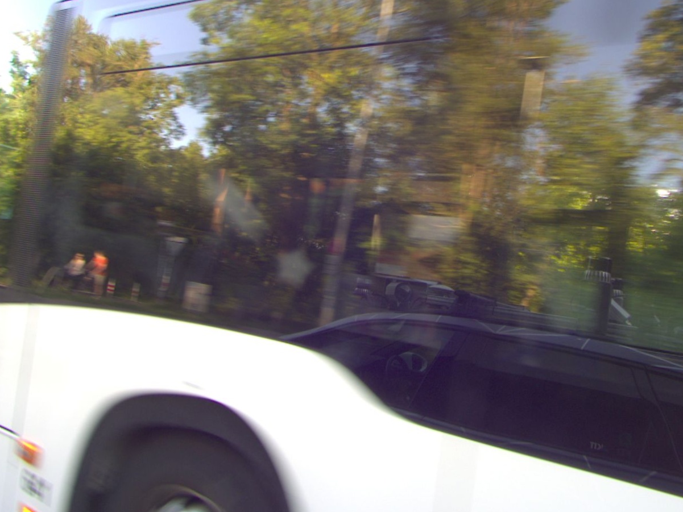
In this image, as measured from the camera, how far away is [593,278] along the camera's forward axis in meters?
1.35

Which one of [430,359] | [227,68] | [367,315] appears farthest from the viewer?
[430,359]

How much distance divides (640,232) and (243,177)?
150 centimetres

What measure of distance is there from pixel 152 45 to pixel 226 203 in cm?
56

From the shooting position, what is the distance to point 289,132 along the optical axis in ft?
7.86

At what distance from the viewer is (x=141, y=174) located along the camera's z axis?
191 cm

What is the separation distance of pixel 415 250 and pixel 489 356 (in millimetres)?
1207

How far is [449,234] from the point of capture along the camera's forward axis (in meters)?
2.08

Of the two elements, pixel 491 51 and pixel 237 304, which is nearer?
pixel 491 51

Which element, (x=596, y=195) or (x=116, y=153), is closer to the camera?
(x=596, y=195)

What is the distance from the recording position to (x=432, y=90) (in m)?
1.36

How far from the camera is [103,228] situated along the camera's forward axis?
6.28ft

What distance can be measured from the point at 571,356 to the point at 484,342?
1.72 feet

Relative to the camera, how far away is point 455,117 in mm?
1315

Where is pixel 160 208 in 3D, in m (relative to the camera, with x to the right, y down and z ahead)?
(-0.59, -0.15, 1.86)

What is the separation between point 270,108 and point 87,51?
2.36 feet

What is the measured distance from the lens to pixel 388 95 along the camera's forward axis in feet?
4.71

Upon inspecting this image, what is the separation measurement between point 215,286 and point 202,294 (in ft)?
0.18

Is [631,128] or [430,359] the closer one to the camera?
[631,128]

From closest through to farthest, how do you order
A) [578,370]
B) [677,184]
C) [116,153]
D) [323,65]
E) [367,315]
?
[677,184]
[323,65]
[367,315]
[116,153]
[578,370]

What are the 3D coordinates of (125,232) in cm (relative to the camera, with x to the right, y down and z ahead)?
(-72, -7, 191)

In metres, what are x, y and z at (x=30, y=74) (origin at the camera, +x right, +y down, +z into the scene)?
(-1.50, -0.84, 2.79)

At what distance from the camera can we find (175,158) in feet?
6.18
